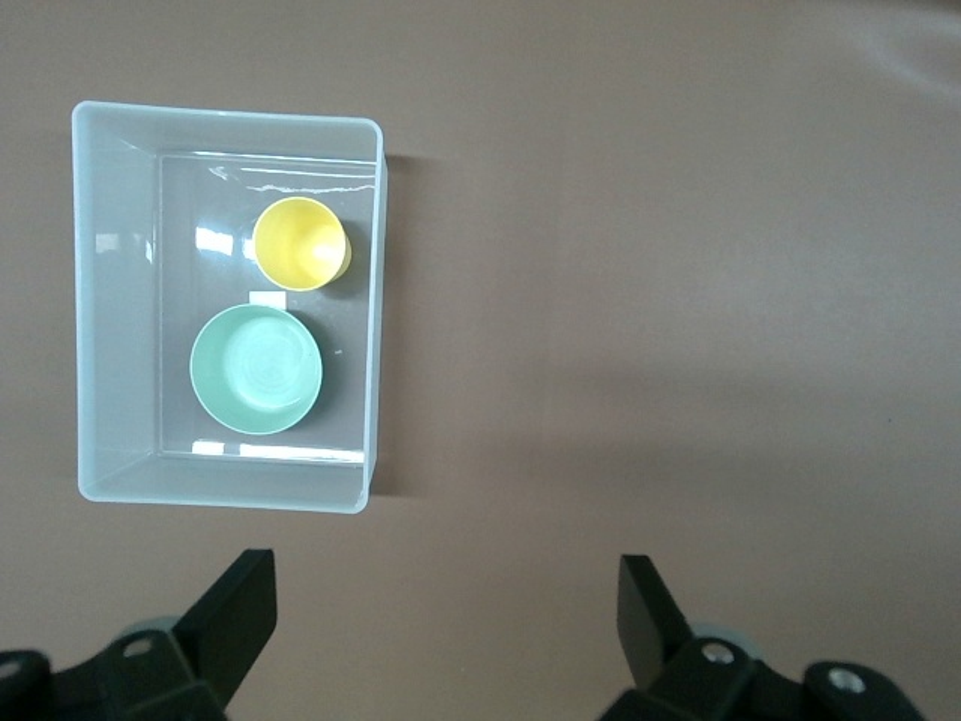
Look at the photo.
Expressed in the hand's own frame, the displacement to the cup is 160 mm left, 143 mm up and 375 mm forward.
